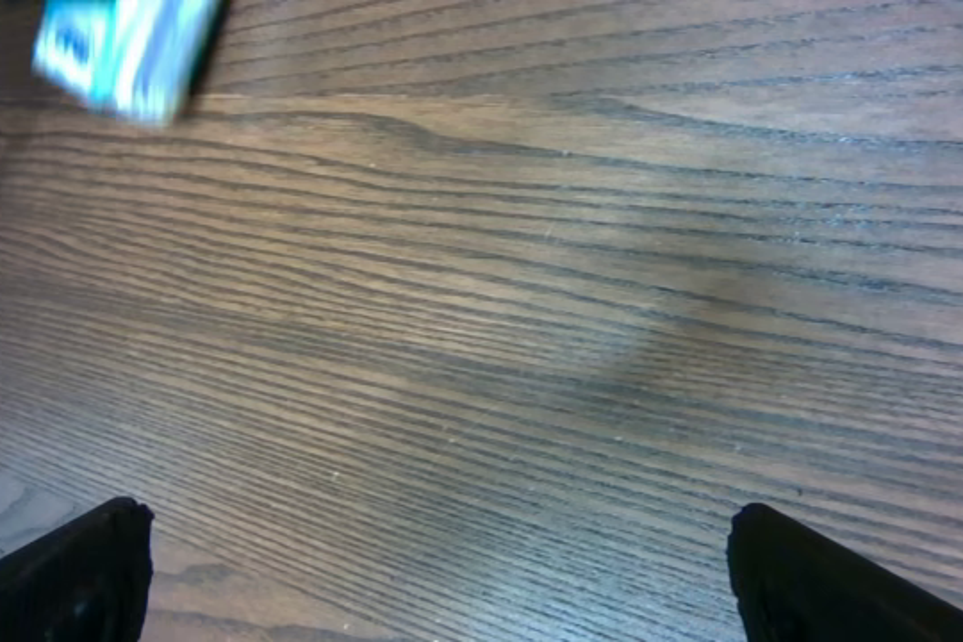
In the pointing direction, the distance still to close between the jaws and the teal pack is 5.2 in.
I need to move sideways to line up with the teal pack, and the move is 4.2 in left.
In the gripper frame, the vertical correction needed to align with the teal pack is 2.9 in up.
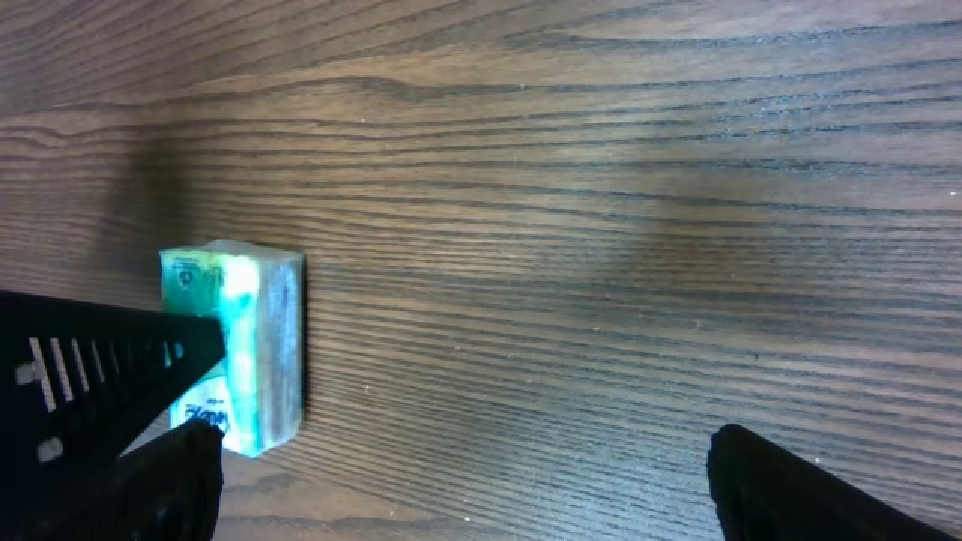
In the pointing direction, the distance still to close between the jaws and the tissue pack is 3.4 in.
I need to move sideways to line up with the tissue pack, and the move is 3.5 in left.
